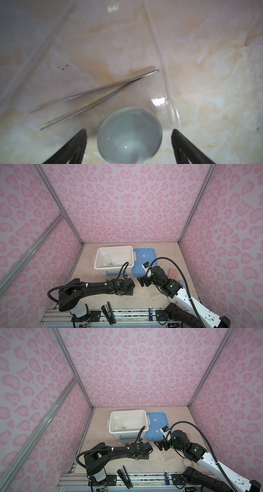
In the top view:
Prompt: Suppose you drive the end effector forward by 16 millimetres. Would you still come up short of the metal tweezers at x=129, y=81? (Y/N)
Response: Y

